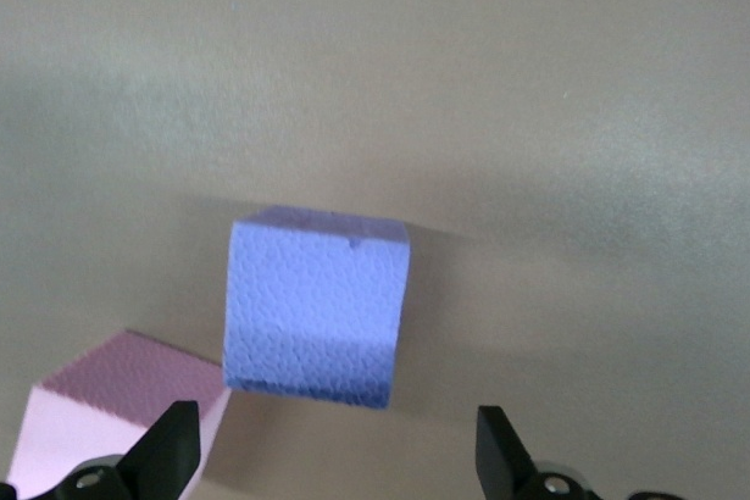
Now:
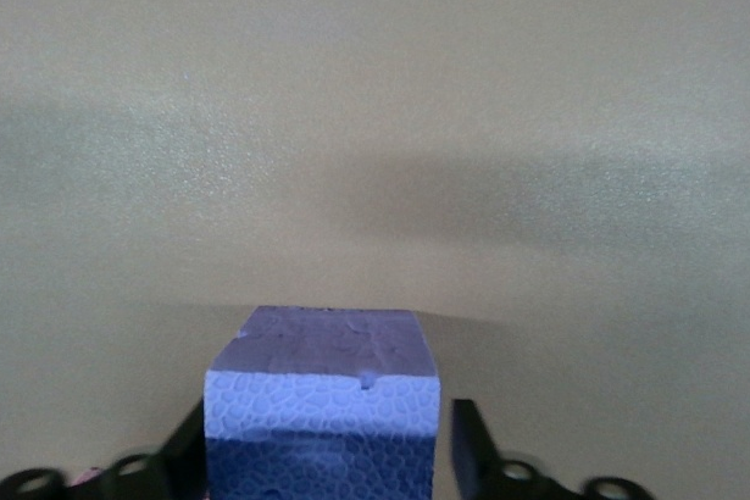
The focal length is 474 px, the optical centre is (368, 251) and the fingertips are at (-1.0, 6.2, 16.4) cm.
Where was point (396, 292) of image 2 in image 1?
[389, 203]
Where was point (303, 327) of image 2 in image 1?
[309, 217]
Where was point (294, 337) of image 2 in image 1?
[302, 220]
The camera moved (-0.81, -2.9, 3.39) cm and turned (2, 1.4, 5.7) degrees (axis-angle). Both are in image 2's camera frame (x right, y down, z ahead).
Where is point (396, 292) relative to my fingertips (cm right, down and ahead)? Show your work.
In image 1: (389, 203)
Lens distortion: small
Without the rotation = (389, 203) rotated by (-2, -1.4, -5.7) degrees = (373, 218)
Disparity in y = 218 - 292 = -74 px
Pixels from centre = 218 - 251 = -33 px
Depth = (focal length × move down - pixels from centre × move ahead) / disparity = (474 × (-2.9) - (-33) × 3.39) / (-74) = (-1374.6 - (-111.87)) / (-74) = -1262.73 / (-74) = 17.1 cm
Right of the camera = (x - centre x) × depth / focal length = (396 - 368) × 17.1 / 474 = 1.0 cm
Down from the camera = (y - centre y) × depth / focal length = (292 - 251) × 17.1 / 474 = 1.5 cm
From the fingertips = (right, down, depth) - fingertips = (1.0, 1.5, 17.1) - (-1.0, 6.2, 16.4) = (2.0, -4.7, 0.7) cm
Between the fingers? no
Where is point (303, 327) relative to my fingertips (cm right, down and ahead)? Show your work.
In image 1: (309, 217)
Lens distortion: small
Without the rotation = (309, 217) rotated by (-2, -1.4, -5.7) degrees = (295, 240)
Disparity in y = 240 - 327 = -87 px
Pixels from centre = 240 - 251 = -11 px
Depth = (focal length × move down - pixels from centre × move ahead) / disparity = (474 × (-2.9) - (-11) × 3.39) / (-87) = (-1374.6 - (-37.29)) / (-87) = -1337.31 / (-87) = 15.4 cm
Right of the camera = (x - centre x) × depth / focal length = (303 - 368) × 15.4 / 474 = -2.1 cm
Down from the camera = (y - centre y) × depth / focal length = (327 - 251) × 15.4 / 474 = 2.5 cm
From the fingertips = (right, down, depth) - fingertips = (-2.1, 2.5, 15.4) - (-1.0, 6.2, 16.4) = (-1.1, -3.7, -1.0) cm
Between the fingers? no
